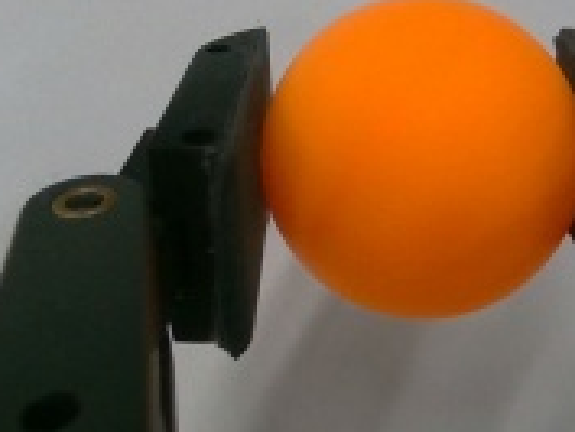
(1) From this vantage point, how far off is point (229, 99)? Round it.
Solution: Roughly 9 centimeters from the viewpoint.
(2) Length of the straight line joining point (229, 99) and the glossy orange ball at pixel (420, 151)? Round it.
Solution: Estimated: 3 centimeters.
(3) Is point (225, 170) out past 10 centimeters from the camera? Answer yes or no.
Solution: No.
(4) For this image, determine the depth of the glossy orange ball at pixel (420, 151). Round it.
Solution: Close to 8 centimeters.
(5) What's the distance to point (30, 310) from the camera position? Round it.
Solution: Depth: 6 centimeters.
